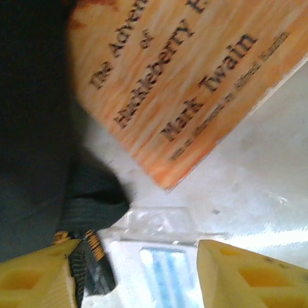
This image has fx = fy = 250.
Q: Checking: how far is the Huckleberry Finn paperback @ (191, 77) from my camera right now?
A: Depth: 107 millimeters.
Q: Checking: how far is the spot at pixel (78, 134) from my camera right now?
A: Depth: 176 millimeters.
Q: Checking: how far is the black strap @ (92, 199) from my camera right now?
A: Depth: 165 millimeters.
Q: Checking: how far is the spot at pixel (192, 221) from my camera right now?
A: Depth: 150 millimeters.
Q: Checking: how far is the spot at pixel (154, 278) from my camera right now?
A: Depth: 175 millimeters.
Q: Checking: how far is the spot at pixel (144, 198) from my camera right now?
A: Depth: 162 millimeters.
